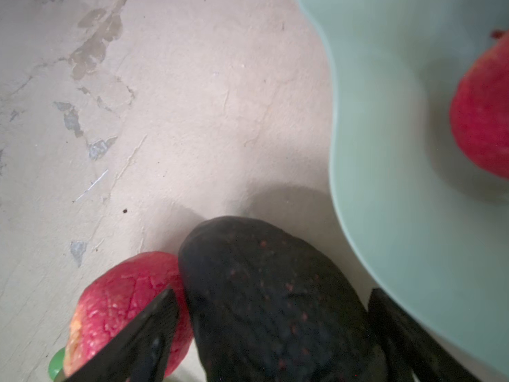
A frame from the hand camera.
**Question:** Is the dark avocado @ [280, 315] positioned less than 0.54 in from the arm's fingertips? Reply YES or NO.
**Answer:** NO

